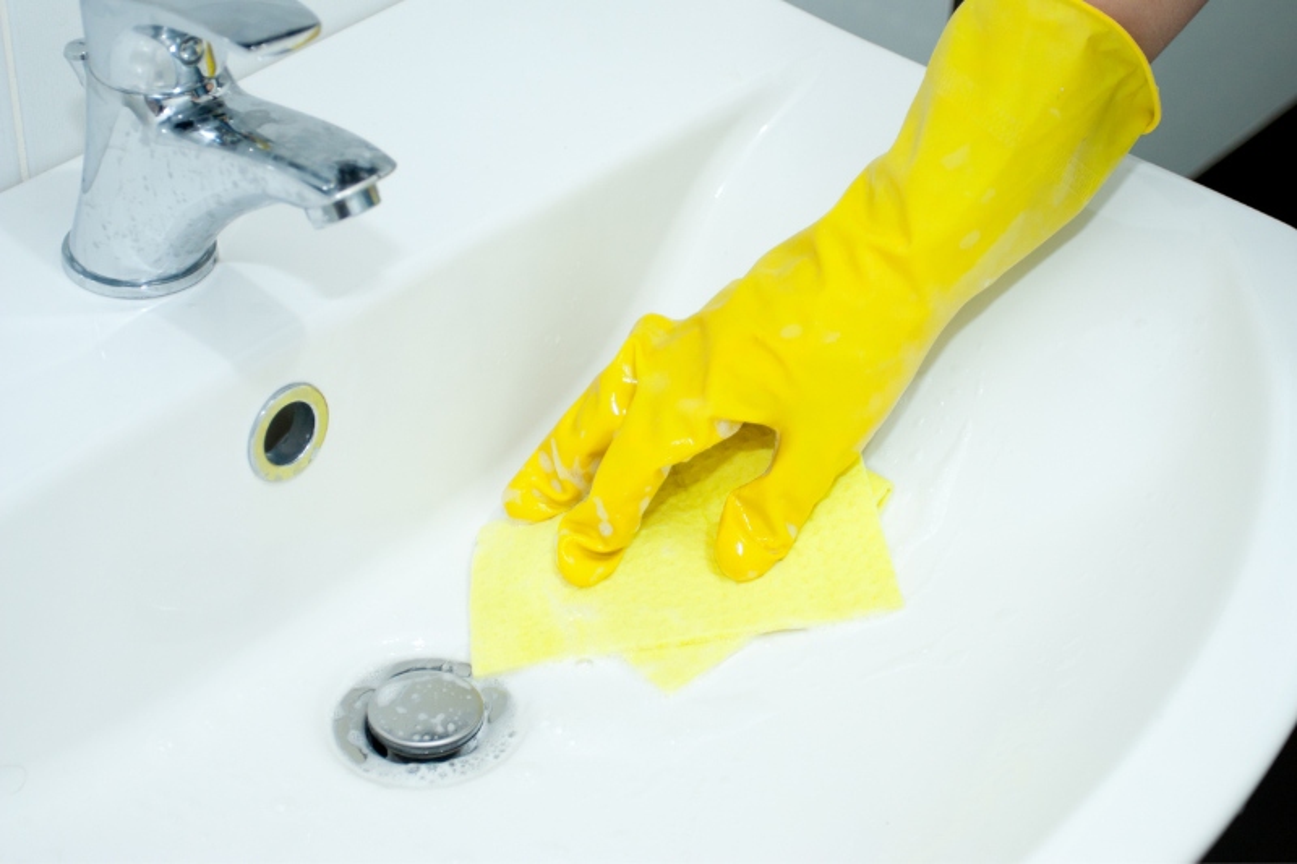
Under 12 inches from the camera, the metal drain strainer at (423, 723)? Answer: No
Estimate the camera's range to the yellow cleaning cloth at (681, 576). Measure in inches. Reply in plain English. Answer: Close to 28.3 inches.
Tell me the distance from the camera to the spot at pixel (453, 187). Measure in inches. Reply in plain English. Answer: Roughly 28.3 inches from the viewpoint.
What's the camera's distance to the faucet base at (136, 287)? Measure in inches. Reply in plain English. Answer: Somewhere near 25.8 inches.
Depth reading at the spot at pixel (1046, 127)? Measure in inches. Reply in plain English. Answer: Depth: 26.2 inches.
Could you work out the distance between the yellow cleaning cloth at (681, 576) and the metal drain strainer at (423, 723)? Measure in inches. Reply in plain English. Answer: Somewhere around 4.4 inches.
how far the spot at pixel (436, 704) from the faucet base at (136, 287)
Measure in inches. Reply in plain English. Answer: I get 7.0 inches.
Next, the distance between the spot at pixel (453, 187) and the spot at pixel (1046, 127). Measure in inches. Reply in plain English. Answer: 8.6 inches
